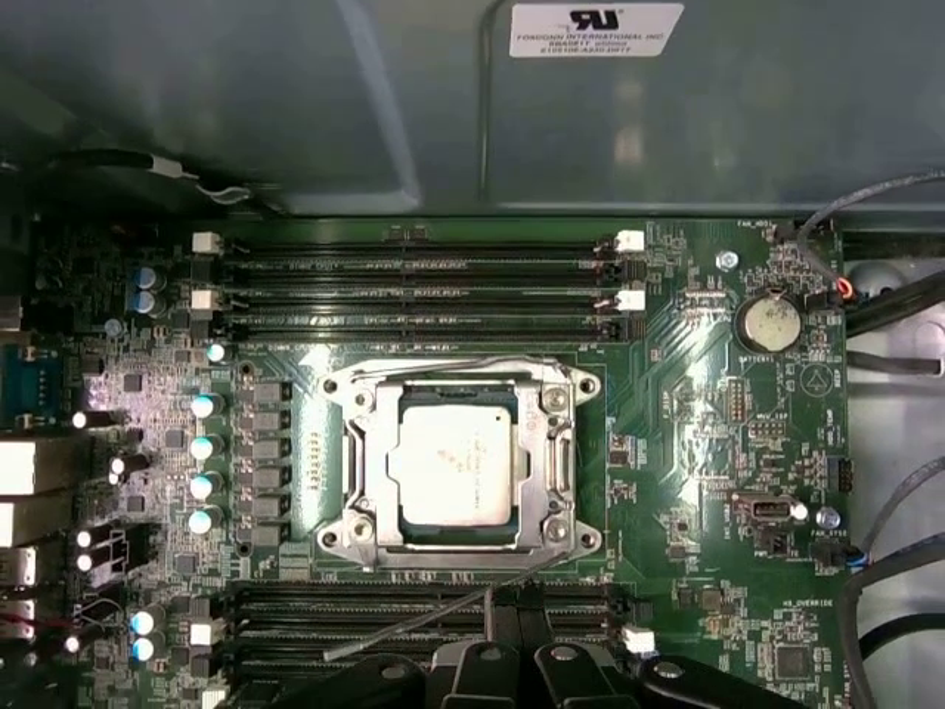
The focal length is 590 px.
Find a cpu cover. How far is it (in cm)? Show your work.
Location: (369, 452)
Edge pixels: (459, 361), (459, 569)
Span in pixels = 569 - 361 = 208 px
True span ≈ 7.5 cm
Distance = focal length * true span / span in pixels = 590 * 7.5 / 208 = 21.3 cm
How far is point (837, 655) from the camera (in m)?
0.210
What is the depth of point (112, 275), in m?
0.219
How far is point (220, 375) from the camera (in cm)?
21.7
